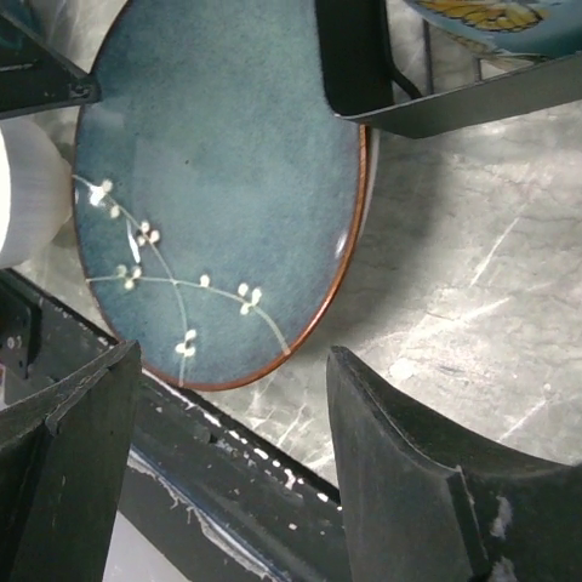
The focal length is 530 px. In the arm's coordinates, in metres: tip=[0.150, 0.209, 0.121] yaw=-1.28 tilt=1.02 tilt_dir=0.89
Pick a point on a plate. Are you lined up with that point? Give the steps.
Plate: at (214, 182)
Where the gripper would land if lowered vertically: (412, 315)
Gap right in the image ≈ -0.101 m
Gap up in the image ≈ 0.064 m
Image right, in the arm's axes = (cos(yaw), sin(yaw)) = (cos(-1.28), sin(-1.28)) = (0.287, -0.958)
Image up, in the arm's axes = (-sin(yaw), cos(yaw)) = (0.958, 0.287)
Move = gap right × image right + gap up × image up = -0.101 × (0.287, -0.958) + 0.064 × (0.958, 0.287) = (0.032, 0.115) m
Target = tip + move = (0.150, 0.209) + (0.032, 0.115) = (0.182, 0.324) m
Length of the move = √(0.032² + 0.115²) = 0.119 m
Lined up (within 0.02 m)? 0.119 ≥ 0.02, so no
